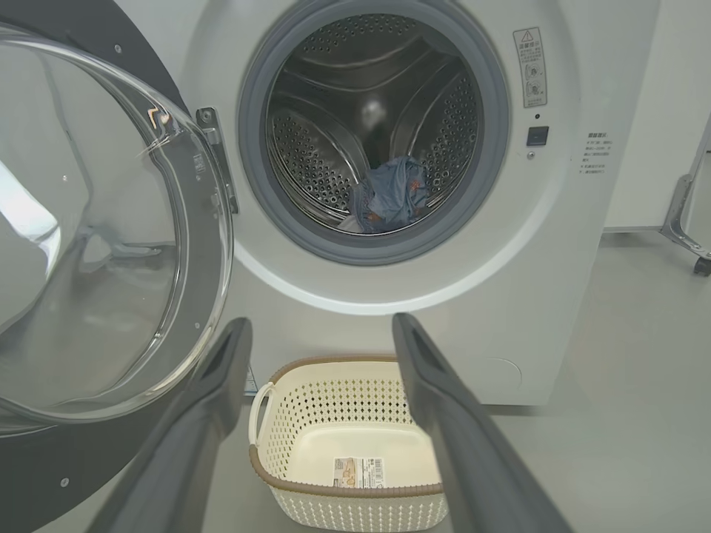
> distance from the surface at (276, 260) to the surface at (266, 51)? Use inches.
That's roughly 11.1 inches.
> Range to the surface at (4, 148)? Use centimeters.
It's about 21.0 centimeters away.
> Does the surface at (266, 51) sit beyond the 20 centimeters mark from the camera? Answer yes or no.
yes
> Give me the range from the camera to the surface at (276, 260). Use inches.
Around 22.3 inches.
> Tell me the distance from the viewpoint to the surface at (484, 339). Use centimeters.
About 59.1 centimeters.
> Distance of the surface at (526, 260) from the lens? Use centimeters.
Roughly 52.4 centimeters.
